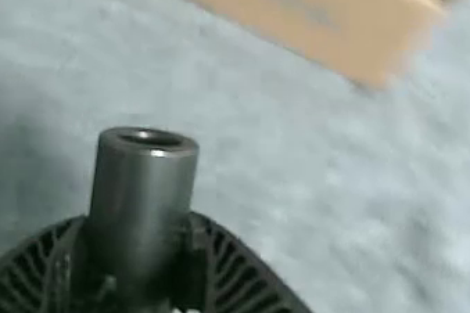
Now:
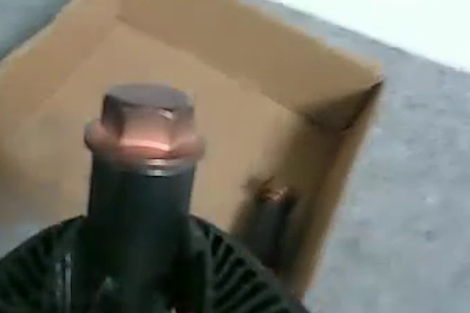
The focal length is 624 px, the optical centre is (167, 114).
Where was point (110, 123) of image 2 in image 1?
moved
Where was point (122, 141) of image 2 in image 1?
moved
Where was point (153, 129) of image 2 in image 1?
moved
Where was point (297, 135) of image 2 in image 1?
out of view
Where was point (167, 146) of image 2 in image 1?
moved
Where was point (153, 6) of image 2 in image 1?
out of view
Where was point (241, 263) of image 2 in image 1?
on the gripper
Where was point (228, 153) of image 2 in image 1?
out of view
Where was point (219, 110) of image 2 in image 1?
out of view
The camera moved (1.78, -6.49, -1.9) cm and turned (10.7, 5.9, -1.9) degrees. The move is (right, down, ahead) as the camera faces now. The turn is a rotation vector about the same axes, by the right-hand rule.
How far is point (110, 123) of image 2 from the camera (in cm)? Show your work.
Match in image 1: it moved, so can't triangulate
Estimated depth: about 10.8 cm
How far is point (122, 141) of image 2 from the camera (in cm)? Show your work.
Match in image 1: it moved, so can't triangulate
Estimated depth: about 10.5 cm
